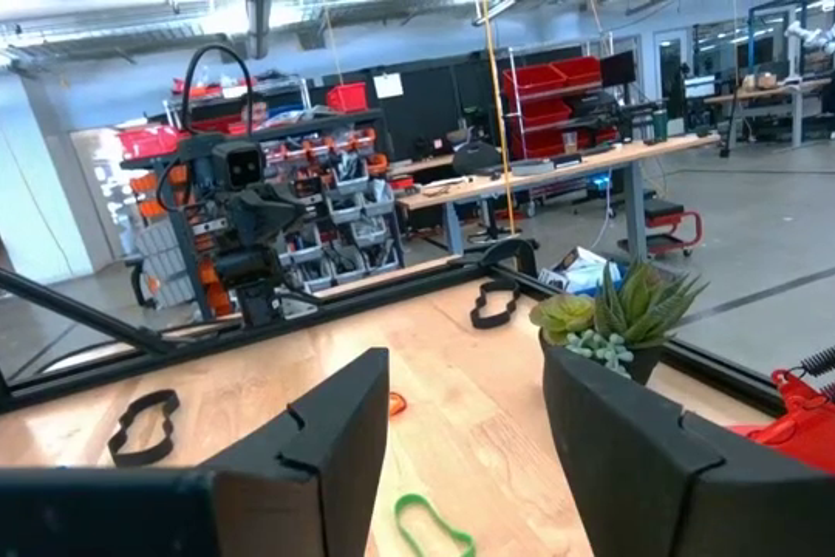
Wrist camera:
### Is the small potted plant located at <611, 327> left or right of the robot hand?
Hmm, right.

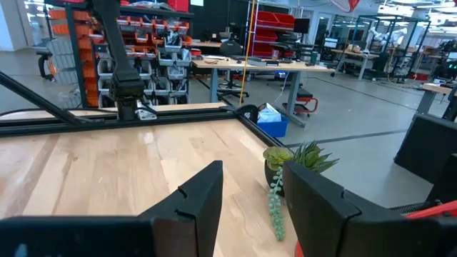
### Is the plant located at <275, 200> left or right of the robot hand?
Hmm, right.

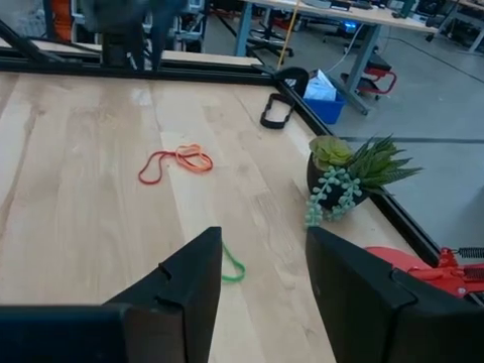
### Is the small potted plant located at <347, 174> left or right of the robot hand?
Hmm, right.

